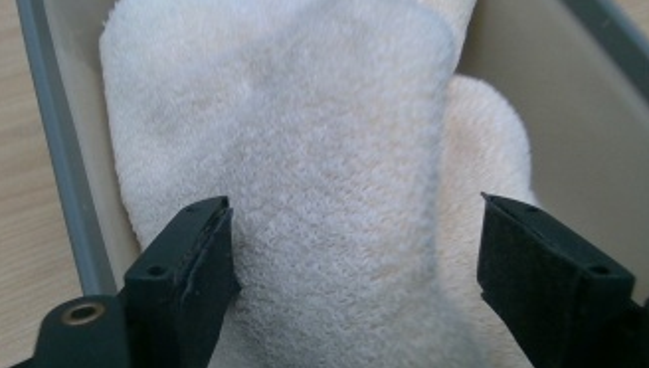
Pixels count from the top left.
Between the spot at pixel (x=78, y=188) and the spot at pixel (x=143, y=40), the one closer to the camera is the spot at pixel (x=78, y=188).
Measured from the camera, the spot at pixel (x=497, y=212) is 9.5 cm away.
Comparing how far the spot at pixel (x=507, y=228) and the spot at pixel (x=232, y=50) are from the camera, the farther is the spot at pixel (x=232, y=50).
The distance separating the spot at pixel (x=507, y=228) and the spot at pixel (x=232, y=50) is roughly 10.2 cm.
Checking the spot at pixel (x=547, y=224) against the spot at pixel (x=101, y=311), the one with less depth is the spot at pixel (x=101, y=311).
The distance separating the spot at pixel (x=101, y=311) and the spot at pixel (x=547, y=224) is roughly 8.2 cm.
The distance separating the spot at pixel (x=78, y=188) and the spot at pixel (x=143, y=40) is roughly 6.3 cm.
